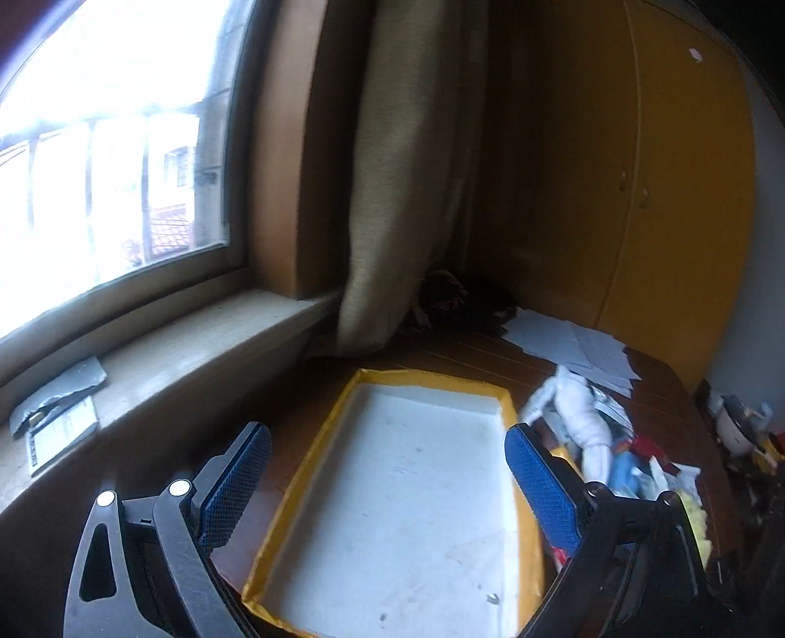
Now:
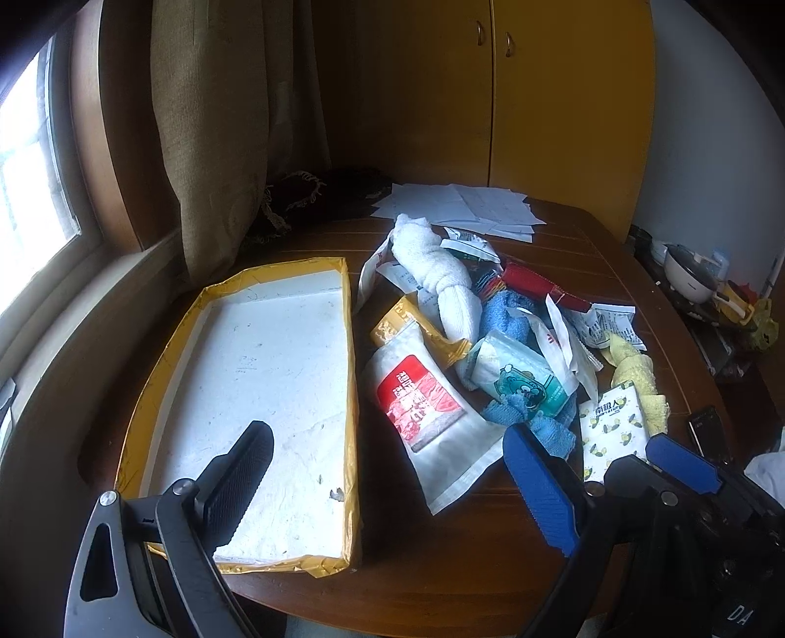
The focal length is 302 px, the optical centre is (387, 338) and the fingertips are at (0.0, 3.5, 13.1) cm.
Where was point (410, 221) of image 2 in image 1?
[573, 377]
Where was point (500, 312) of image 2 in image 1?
[624, 470]
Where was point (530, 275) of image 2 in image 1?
[647, 441]
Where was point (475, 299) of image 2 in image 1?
[612, 457]
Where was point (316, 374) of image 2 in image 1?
[475, 493]
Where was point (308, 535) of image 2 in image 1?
[466, 630]
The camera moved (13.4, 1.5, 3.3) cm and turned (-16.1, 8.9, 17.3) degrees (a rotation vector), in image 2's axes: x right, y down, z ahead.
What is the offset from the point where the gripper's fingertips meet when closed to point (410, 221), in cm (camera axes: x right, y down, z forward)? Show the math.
In image 1: (573, 377)
Lens distortion: too large to triangulate
Depth ≈ 29.7 cm
Right of the camera ≈ 2.4 cm
Down from the camera ≈ -12.2 cm
Offset = (right, down, depth) - fingertips = (2.4, -12.2, 29.7) - (0.0, 3.5, 13.1) = (2.4, -15.7, 16.6) cm
Between the fingers? no
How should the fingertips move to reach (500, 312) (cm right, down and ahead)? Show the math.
In image 1: (624, 470)
Lens distortion: too large to triangulate
Depth ≈ 24.1 cm
Right of the camera ≈ 9.5 cm
Down from the camera ≈ -2.2 cm
Offset = (right, down, depth) - fingertips = (9.5, -2.2, 24.1) - (0.0, 3.5, 13.1) = (9.5, -5.7, 11.0) cm
Between the fingers? no
